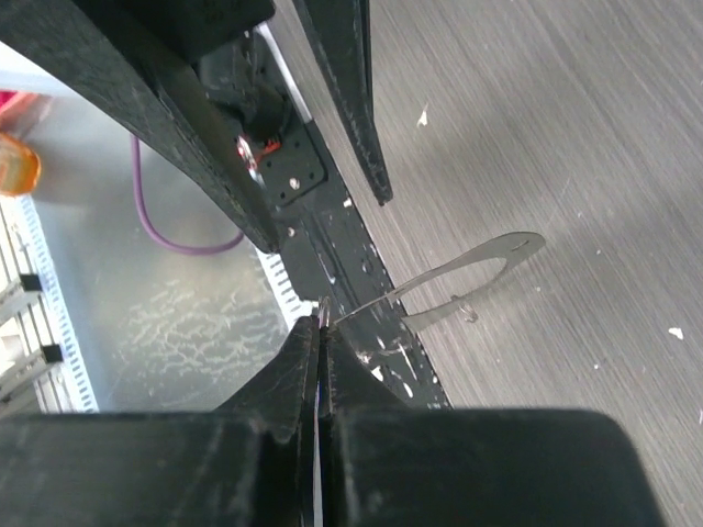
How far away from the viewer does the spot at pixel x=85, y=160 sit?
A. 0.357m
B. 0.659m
B. 0.659m

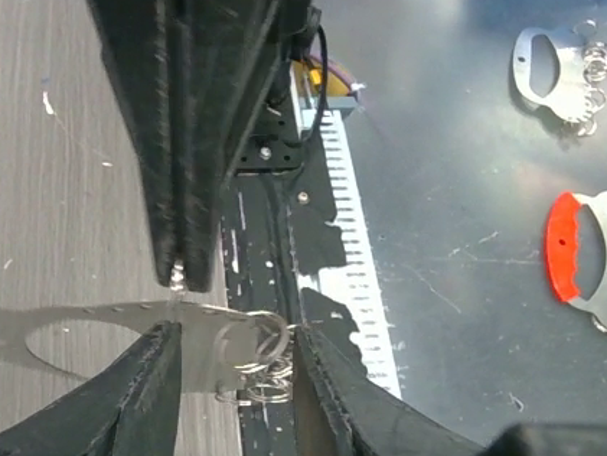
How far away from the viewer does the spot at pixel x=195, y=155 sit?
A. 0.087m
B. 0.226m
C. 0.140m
C. 0.140m

